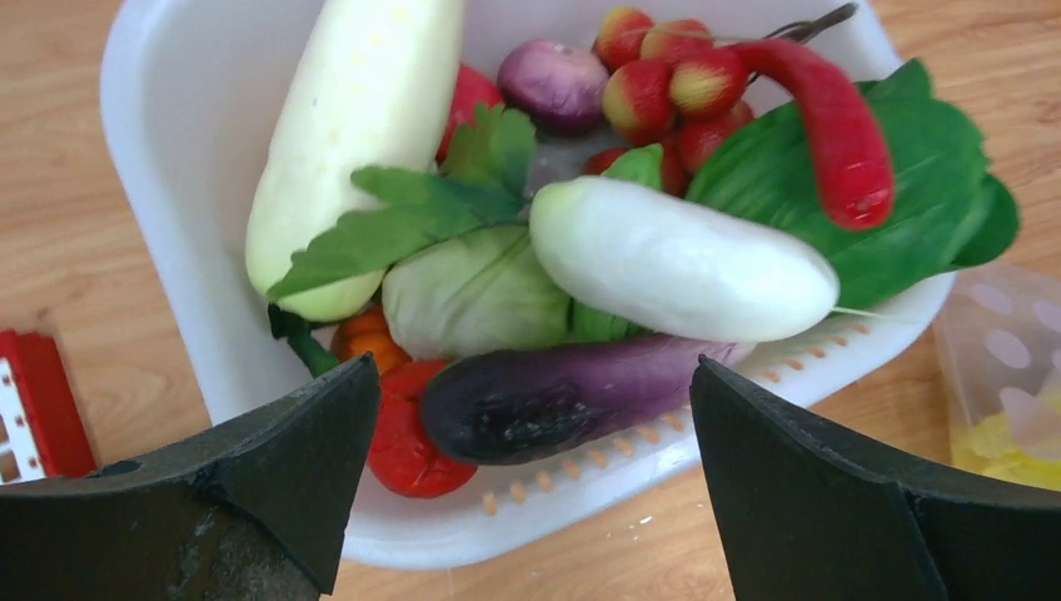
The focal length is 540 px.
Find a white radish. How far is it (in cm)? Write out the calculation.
Position in the image: (668, 263)
Endpoints: (529, 219), (825, 316)
Span in the image = √((825 - 529)² + (316 - 219)²) = 311 px
True span ≈ 12.6 cm
Depth = focal length · true span / span in the image = 540 · 12.6 / 311 = 21.9 cm
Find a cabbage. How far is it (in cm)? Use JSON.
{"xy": [473, 299], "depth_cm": 24.1}
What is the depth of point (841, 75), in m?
0.23
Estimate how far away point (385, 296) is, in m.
0.26
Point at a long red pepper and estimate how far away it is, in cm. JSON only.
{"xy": [845, 137], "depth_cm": 20.2}
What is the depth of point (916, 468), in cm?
7.9
